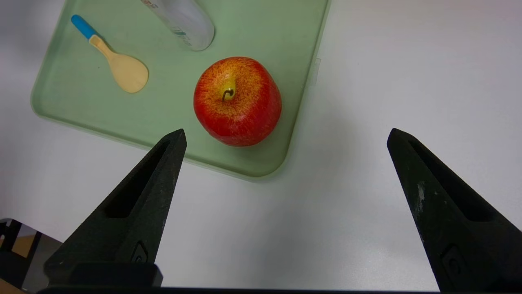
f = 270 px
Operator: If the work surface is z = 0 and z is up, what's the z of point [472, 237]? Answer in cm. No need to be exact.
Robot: 18 cm.
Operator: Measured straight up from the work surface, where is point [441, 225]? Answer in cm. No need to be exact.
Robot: 17 cm.
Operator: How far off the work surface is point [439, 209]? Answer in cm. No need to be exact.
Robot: 17 cm.
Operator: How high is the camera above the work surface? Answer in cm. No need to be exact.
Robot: 26 cm.
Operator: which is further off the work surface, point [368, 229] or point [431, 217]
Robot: Point [431, 217].
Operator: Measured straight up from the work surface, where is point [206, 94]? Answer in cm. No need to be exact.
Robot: 7 cm.
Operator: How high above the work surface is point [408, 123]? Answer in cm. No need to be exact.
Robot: 0 cm.
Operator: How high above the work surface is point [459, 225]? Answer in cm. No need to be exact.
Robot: 18 cm.
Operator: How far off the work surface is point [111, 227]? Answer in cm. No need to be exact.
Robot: 21 cm.
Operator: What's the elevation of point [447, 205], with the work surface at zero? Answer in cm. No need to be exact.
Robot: 17 cm.
